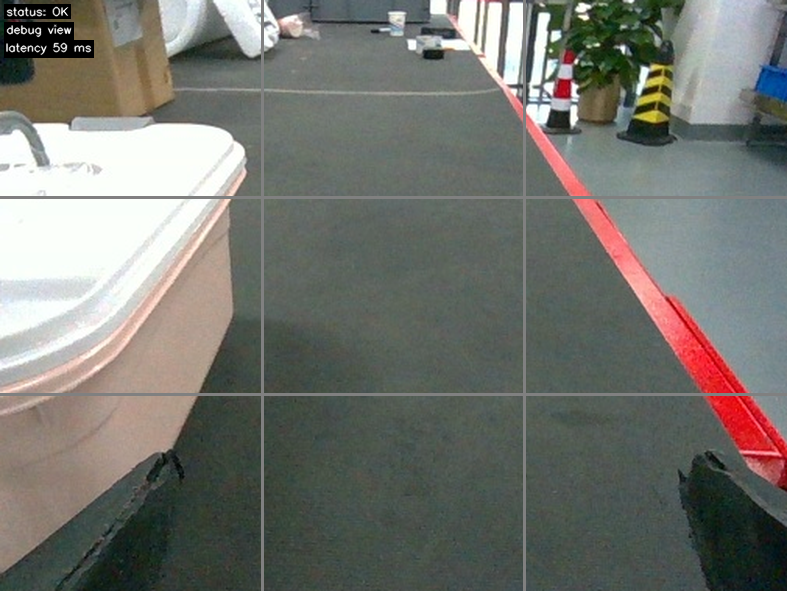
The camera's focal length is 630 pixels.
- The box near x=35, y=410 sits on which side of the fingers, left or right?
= left
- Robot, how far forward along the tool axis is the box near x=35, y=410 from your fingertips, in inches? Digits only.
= 4.8
